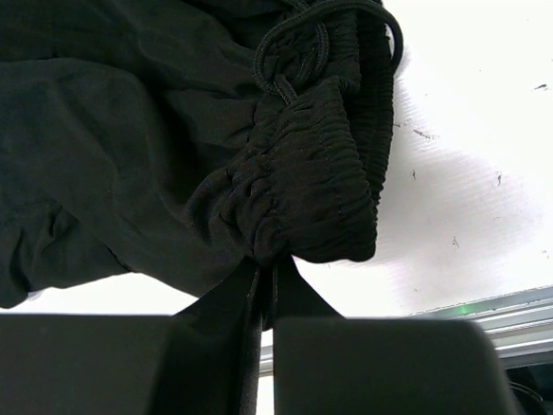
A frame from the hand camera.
Distance from the drawstring @ (310,31) to the gathered waistband @ (310,188) in centimeters? Digits only.
10.2

Tell me how far it is between the spot at pixel (256,244) and the spot at pixel (214,196). Answer in centimeters. Digits only.
4.4

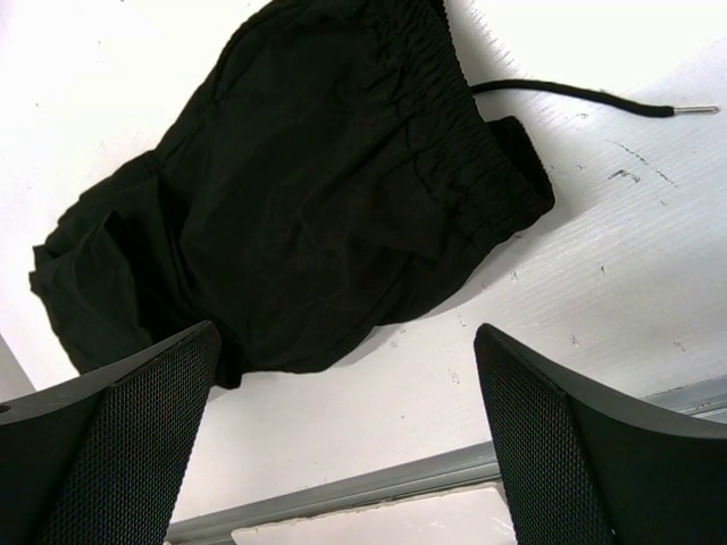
Distance from the elastic waistband @ (454,149) to the spot at pixel (182,151) in centimeters? Digits only.
24.9

Tell me how far it is between the metal rail @ (375,489) and the spot at pixel (43,455). Answer in centimeters. Digits only.
40.1

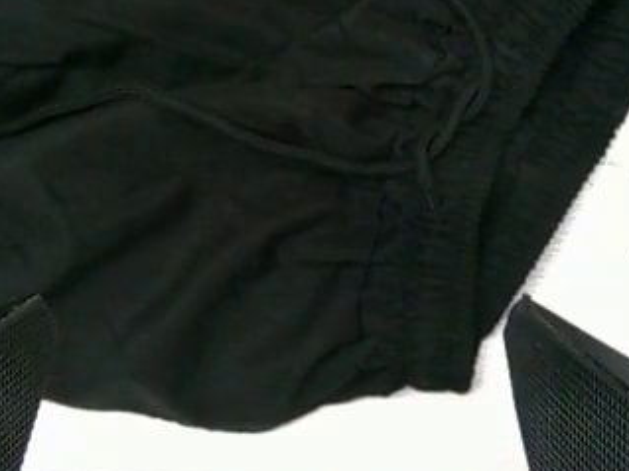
Distance from the spot at pixel (592,267) to the spot at pixel (383,121) in centimeters? Digits only.
10.8

Tell me how far it is between the spot at pixel (344,213) and the spot at pixel (598,430). Answer in centimeters. Digits only.
21.1

